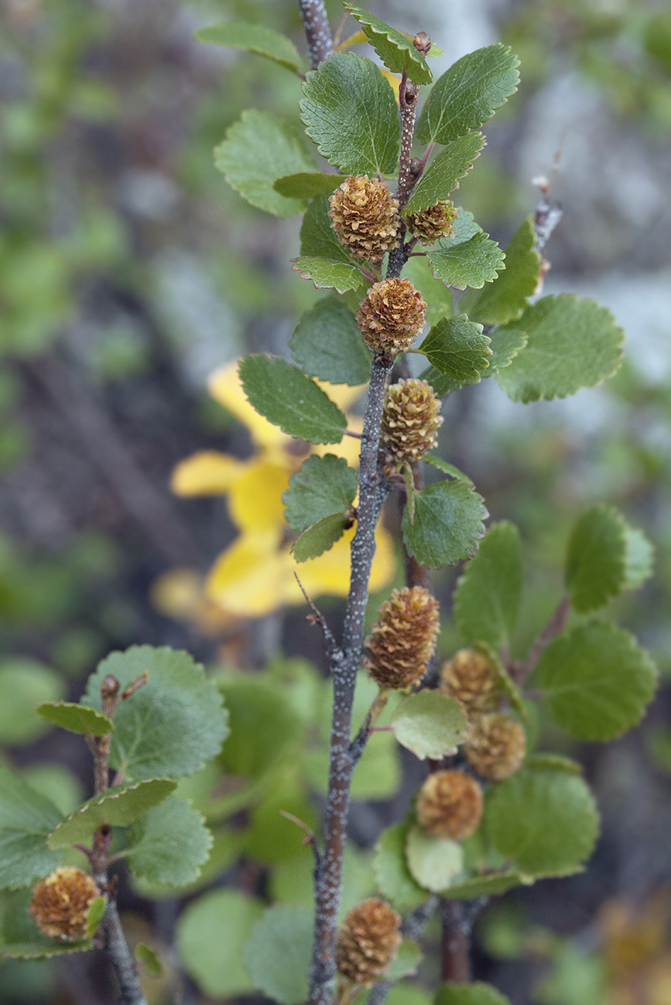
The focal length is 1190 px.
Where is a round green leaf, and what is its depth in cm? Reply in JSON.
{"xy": [161, 713], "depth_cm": 15.3}
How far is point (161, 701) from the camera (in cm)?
15.3
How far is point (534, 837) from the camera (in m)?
0.16
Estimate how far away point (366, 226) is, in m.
0.13
